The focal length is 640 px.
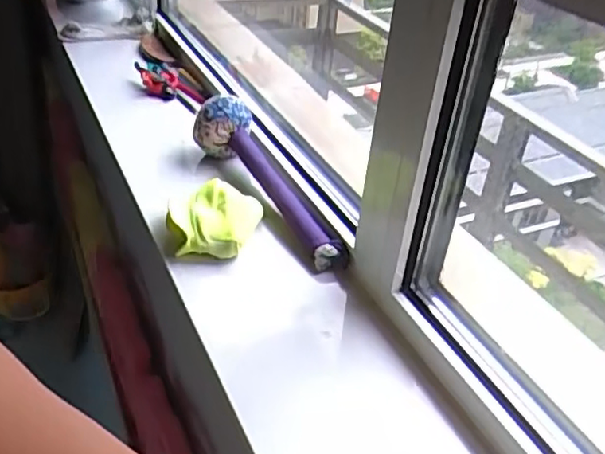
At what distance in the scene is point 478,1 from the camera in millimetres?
482

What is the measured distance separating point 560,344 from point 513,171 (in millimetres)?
812

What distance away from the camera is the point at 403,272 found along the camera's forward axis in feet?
2.078

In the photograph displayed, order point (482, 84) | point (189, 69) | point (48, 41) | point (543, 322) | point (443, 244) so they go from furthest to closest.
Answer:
point (48, 41)
point (189, 69)
point (543, 322)
point (443, 244)
point (482, 84)

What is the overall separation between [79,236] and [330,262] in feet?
3.720

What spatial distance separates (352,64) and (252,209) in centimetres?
149.0

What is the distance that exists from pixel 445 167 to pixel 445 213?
0.180 feet

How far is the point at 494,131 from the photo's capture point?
1.430 metres

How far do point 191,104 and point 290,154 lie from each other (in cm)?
24.8

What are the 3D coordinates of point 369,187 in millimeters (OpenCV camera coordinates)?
(72, -42, 691)

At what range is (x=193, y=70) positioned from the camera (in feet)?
3.397

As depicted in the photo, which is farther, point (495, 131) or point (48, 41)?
point (48, 41)

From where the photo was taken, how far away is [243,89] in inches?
39.73

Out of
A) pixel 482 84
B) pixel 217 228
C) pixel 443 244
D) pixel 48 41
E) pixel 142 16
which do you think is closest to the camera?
pixel 482 84

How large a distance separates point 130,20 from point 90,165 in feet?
1.316

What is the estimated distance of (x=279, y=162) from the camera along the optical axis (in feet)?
2.653

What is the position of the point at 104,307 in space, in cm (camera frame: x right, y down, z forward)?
(-48.8, 19.9, 154.3)

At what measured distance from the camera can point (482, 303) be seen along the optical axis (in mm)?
860

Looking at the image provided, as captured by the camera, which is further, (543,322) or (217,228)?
(543,322)

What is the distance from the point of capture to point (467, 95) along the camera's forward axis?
0.539 metres

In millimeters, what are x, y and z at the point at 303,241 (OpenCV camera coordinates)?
(1, 17, 737)

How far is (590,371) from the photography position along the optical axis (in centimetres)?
79.8

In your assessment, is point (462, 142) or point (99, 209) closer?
point (462, 142)
